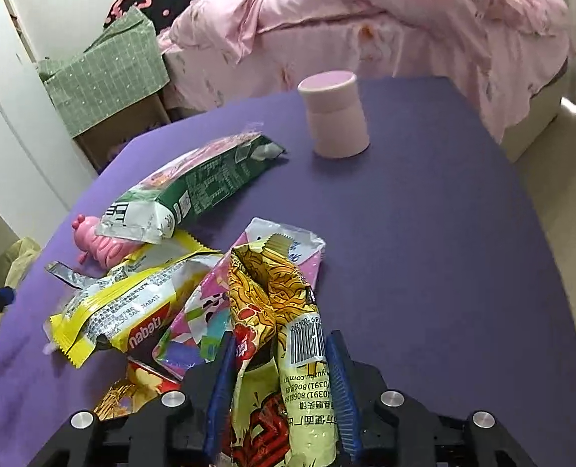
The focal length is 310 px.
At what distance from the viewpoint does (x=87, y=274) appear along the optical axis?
25.8 cm

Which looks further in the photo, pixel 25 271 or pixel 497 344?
pixel 25 271

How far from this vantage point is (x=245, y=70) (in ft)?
2.811

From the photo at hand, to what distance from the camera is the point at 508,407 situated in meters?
0.099

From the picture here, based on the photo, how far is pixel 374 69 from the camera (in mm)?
480

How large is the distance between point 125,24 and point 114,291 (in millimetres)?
2068

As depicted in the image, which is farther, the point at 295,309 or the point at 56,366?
the point at 56,366

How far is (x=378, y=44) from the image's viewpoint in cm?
43.8

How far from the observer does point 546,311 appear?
12.2 cm

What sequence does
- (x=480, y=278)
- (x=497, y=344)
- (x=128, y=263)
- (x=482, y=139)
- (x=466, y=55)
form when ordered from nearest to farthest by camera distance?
(x=497, y=344)
(x=480, y=278)
(x=128, y=263)
(x=482, y=139)
(x=466, y=55)

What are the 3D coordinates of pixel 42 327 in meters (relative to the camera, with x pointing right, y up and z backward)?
(-0.241, -0.085, -0.225)

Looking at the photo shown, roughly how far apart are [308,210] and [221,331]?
0.369ft

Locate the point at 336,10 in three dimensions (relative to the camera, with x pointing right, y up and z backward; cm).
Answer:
(9.3, 42.1, -46.9)

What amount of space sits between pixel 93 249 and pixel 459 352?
11.62 inches

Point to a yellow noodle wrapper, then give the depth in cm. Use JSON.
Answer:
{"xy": [281, 408], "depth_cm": 9.7}

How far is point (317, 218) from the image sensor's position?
0.220 metres

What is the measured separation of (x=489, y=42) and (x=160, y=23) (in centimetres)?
202.4

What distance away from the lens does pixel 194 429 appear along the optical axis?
0.063m
